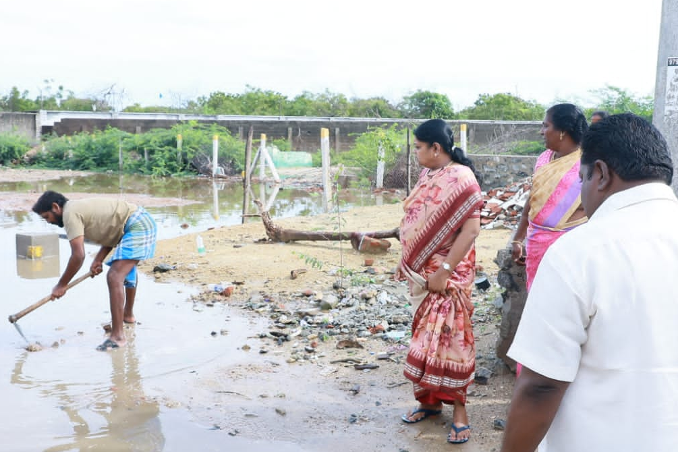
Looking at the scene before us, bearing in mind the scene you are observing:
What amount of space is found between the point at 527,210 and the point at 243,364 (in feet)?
8.37

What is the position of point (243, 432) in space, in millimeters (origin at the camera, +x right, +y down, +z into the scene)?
(-575, 1242, 4437)

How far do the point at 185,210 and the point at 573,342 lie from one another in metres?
16.1

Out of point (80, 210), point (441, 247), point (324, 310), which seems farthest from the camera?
point (324, 310)

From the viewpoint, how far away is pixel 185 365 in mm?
5729

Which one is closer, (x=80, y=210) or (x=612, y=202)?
(x=612, y=202)

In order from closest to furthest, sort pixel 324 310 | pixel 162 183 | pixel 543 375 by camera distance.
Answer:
pixel 543 375, pixel 324 310, pixel 162 183

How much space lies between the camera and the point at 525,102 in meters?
33.4

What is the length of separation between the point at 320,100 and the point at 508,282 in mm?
39163

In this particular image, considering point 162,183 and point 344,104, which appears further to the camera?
point 344,104

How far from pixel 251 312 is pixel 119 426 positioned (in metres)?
2.96

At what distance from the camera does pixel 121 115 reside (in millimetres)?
40298

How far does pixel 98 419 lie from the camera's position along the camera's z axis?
462 centimetres

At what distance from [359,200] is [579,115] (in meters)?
15.9

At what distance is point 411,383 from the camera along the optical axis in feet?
17.1

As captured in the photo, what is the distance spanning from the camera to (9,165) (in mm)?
31674

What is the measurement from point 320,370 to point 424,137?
2218 millimetres

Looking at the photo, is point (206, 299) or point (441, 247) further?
point (206, 299)

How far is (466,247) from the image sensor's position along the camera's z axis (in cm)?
410

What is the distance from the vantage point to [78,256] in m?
5.85

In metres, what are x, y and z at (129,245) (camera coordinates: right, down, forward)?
(-1.80, 0.17, 6.27)

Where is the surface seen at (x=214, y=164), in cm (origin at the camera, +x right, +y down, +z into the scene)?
(-446, -218, 2614)

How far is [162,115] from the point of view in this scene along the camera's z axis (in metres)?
39.1
